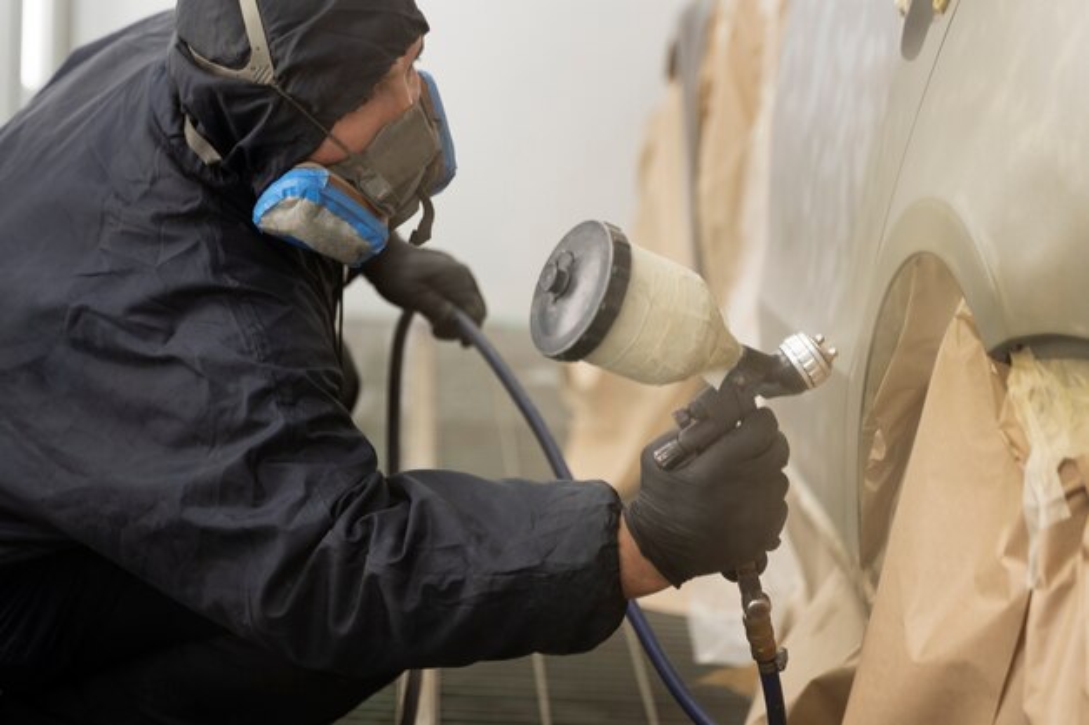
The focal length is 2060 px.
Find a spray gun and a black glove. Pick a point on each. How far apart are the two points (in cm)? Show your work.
Spray gun: at (663, 350), depth: about 128.6 cm
Black glove: at (714, 503), depth: about 135.6 cm
Gap across the image: about 10.7 cm
Depth gap = 135.6 - 128.6 = 7.0 cm
Distance = sqrt(gap across the image^2 + depth gap^2) = sqrt(10.7^2 + 7.0^2) = 12.8 cm
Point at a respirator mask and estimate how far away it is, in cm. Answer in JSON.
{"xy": [371, 178], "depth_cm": 144.7}
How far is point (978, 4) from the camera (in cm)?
135.1
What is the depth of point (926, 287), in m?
1.452
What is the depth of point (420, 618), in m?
1.378
